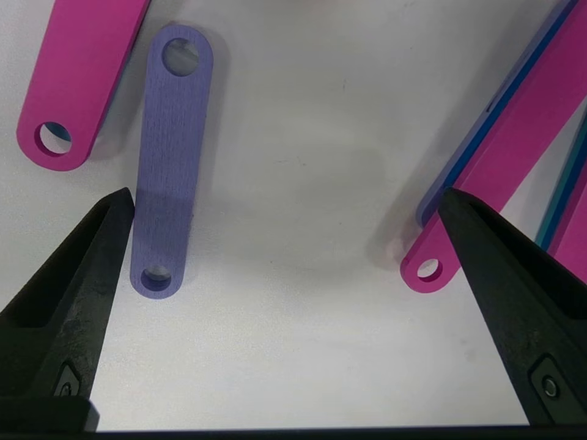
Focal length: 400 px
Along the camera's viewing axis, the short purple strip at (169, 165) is twelve centimetres out.
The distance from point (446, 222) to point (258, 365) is nine centimetres.
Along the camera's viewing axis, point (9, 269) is thirteen centimetres out.
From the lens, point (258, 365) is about sixteen centimetres away.
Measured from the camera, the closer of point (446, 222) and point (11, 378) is point (11, 378).
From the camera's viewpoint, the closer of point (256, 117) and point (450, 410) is point (256, 117).
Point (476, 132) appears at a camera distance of fourteen centimetres.
